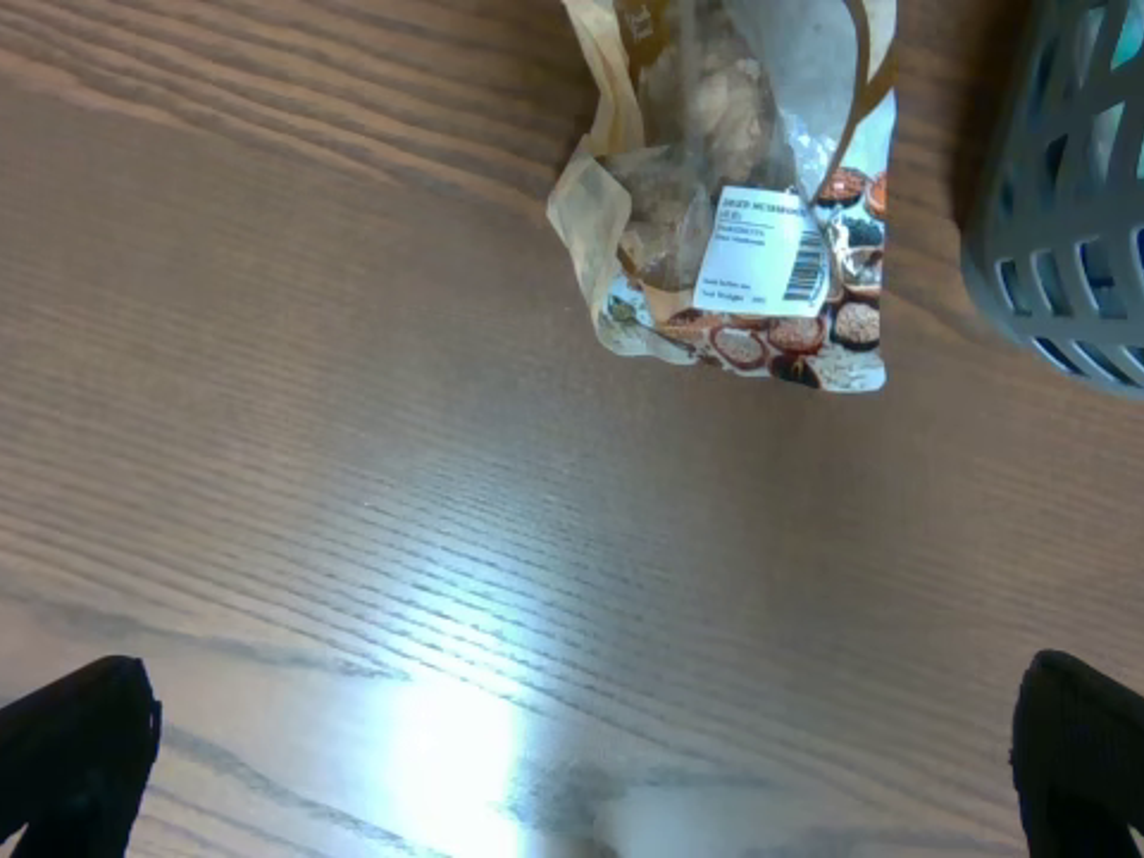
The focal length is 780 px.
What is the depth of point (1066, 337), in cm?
21.3
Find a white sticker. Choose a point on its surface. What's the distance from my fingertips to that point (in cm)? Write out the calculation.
Where the fingertips would meet: pixel (515, 702), depth ~ 9.5 cm
White sticker: pixel (763, 277), depth ~ 25.7 cm
Ahead = object depth - fingertip depth = 25.7 - 9.5 = 16.2 cm
Right of the fingertips ~ 8.1 cm
Down from the fingertips ~ -8.4 cm
Distance = sqrt(ahead**2 + right**2 + down**2) = sqrt(16.2**2 + 8.1**2 + (-8.4)**2) = 20.0 cm
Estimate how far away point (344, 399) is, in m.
0.293
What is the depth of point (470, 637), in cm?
30.0
